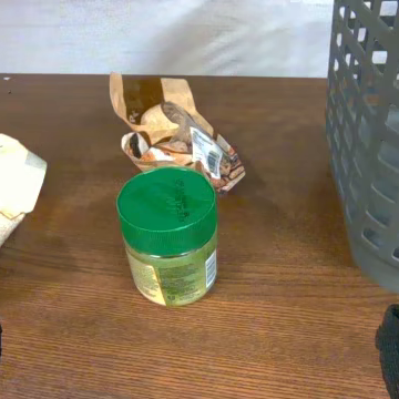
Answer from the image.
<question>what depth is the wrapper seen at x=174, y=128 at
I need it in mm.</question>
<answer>about 383 millimetres</answer>
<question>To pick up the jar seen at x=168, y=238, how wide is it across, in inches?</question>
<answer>about 2.4 inches</answer>
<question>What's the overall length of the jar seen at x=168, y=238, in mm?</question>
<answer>about 101 millimetres</answer>
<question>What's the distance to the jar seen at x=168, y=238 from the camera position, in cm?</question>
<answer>about 21.9 centimetres</answer>
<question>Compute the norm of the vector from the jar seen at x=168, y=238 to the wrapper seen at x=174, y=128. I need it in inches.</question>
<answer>about 7.6 inches</answer>
